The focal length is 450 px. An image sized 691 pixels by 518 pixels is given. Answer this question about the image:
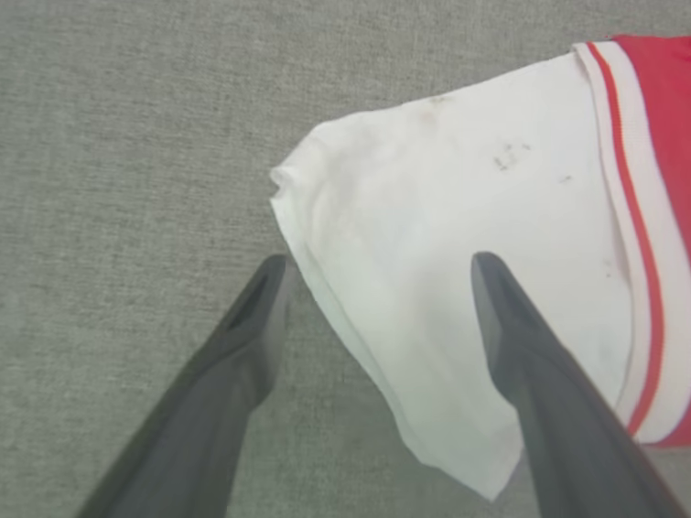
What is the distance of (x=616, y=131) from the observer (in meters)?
0.143

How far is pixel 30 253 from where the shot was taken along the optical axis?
0.141 m

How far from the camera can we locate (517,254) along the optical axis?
0.445ft

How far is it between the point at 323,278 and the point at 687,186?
12.3cm

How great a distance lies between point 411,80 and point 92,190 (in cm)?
10.9

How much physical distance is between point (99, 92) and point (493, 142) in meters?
0.130

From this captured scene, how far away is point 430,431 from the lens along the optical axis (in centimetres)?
13.7

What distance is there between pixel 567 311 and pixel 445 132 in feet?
0.232

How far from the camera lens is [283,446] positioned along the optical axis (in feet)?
0.458

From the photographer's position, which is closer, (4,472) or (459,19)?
(4,472)

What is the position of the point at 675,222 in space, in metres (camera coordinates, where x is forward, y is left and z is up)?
(0.130, -0.105, 0.011)

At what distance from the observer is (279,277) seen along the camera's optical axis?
9.5 centimetres

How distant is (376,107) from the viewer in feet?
0.499

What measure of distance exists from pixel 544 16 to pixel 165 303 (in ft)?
0.564

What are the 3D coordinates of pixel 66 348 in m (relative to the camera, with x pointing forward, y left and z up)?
(0.139, 0.081, -0.026)

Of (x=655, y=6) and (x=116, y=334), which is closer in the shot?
(x=116, y=334)

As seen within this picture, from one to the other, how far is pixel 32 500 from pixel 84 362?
0.040 metres

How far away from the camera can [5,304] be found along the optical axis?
14.0cm

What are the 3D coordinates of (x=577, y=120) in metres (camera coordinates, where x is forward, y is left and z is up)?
(0.147, -0.081, 0.049)

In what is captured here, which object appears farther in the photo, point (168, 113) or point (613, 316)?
point (168, 113)

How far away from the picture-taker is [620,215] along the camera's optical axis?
13.4cm
